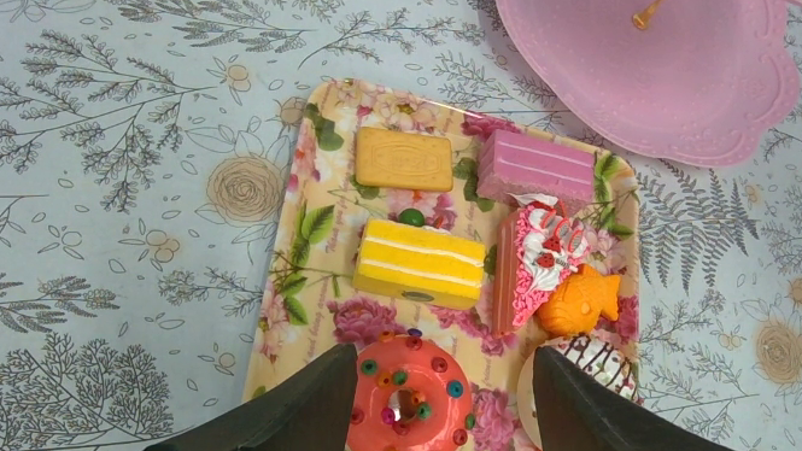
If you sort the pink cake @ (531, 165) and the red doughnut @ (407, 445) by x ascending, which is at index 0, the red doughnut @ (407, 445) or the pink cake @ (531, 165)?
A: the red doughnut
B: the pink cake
A: the red doughnut

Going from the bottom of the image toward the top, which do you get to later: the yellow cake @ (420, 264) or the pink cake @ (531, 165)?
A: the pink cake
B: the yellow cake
A: the pink cake

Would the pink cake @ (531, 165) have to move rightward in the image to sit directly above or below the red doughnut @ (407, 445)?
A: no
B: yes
A: no

